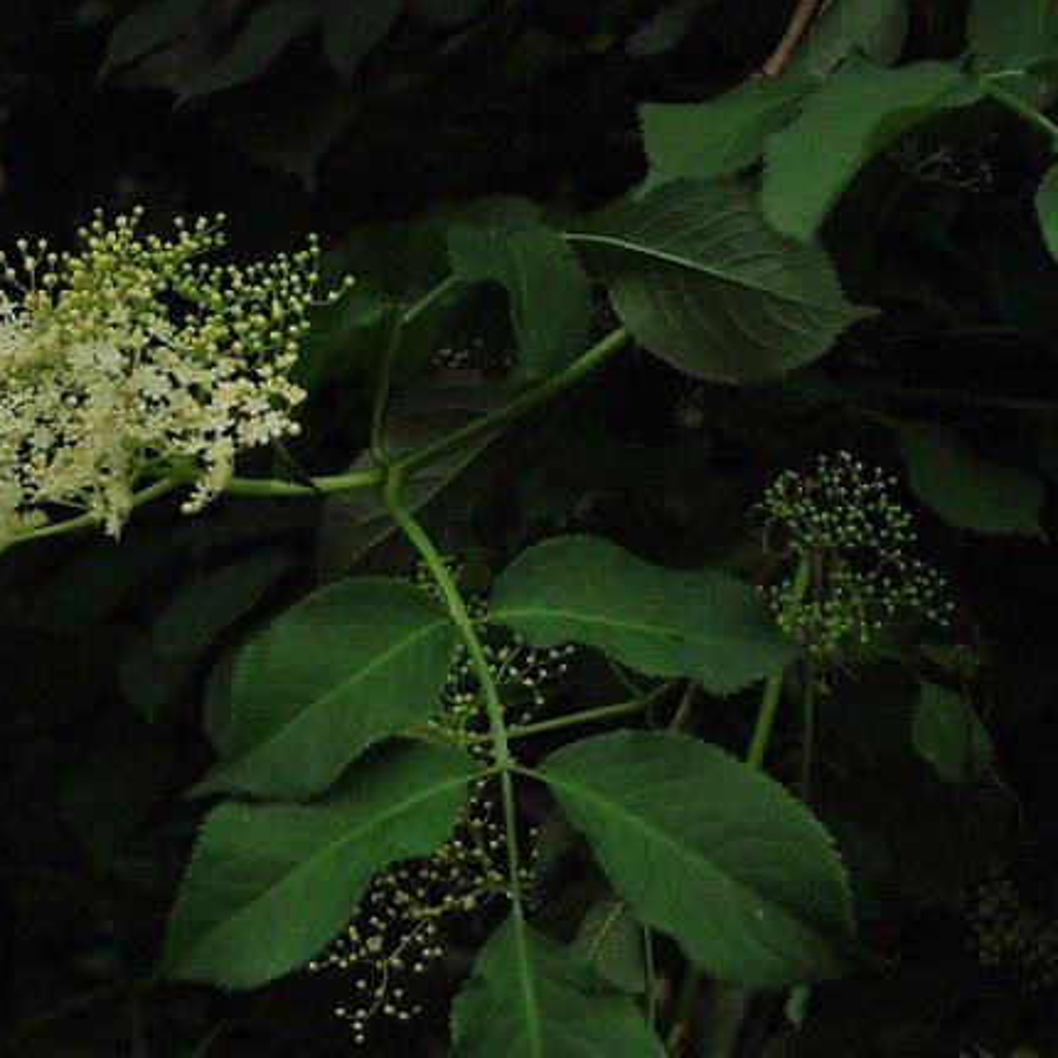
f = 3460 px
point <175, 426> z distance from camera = 32 inches.
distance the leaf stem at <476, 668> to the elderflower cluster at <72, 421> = 4 inches.
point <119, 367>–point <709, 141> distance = 6 inches.
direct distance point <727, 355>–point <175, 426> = 6 inches.
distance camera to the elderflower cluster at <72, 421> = 32 inches.
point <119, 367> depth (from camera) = 31 inches.
